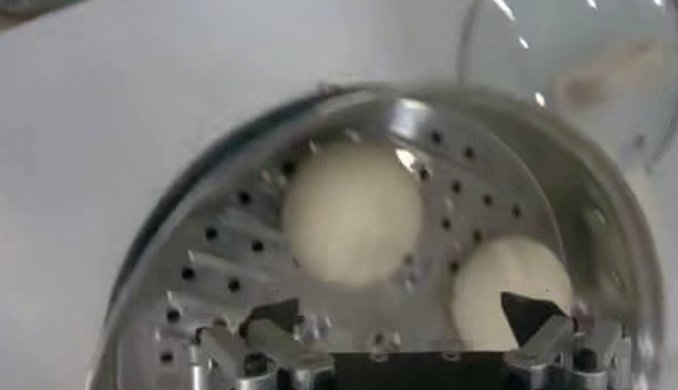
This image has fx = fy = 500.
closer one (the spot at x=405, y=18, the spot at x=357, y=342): The spot at x=357, y=342.
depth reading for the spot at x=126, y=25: 0.373 meters.
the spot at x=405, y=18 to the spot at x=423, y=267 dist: 0.235 meters.
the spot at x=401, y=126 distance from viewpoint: 0.283 meters.
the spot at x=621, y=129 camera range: 0.511 meters.
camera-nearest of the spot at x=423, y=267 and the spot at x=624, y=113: The spot at x=423, y=267.
